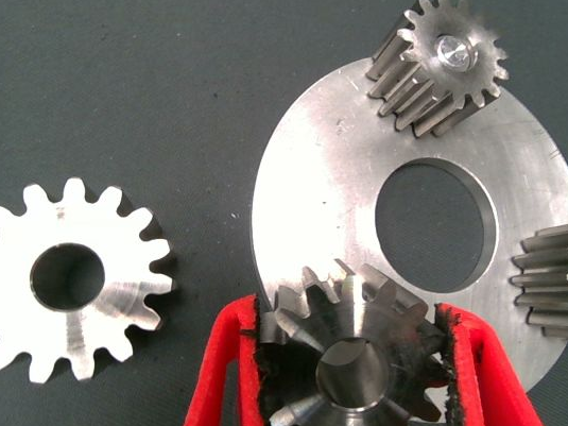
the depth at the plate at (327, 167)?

Seen from the camera, the plate at (327, 167) lies at a depth of 14.2 cm.

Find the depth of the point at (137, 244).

From where the picture was taken, the point at (137, 244) is about 11.2 cm away.

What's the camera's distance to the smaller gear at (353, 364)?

The camera sees the smaller gear at (353, 364) at a depth of 8.1 cm.

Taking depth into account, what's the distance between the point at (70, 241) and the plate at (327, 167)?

Measured point to point, the point at (70, 241) and the plate at (327, 167) are 8.1 cm apart.

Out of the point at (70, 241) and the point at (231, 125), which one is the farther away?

Ranking the point at (70, 241) and the point at (231, 125) by depth, the farther comes out as the point at (231, 125).

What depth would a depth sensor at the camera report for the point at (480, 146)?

The point at (480, 146) appears at a camera distance of 15.7 cm.

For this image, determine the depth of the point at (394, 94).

The point at (394, 94) lies at roughly 14.7 cm from the camera.

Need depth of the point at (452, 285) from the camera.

As far as I can tell, the point at (452, 285) is 15.8 cm from the camera.

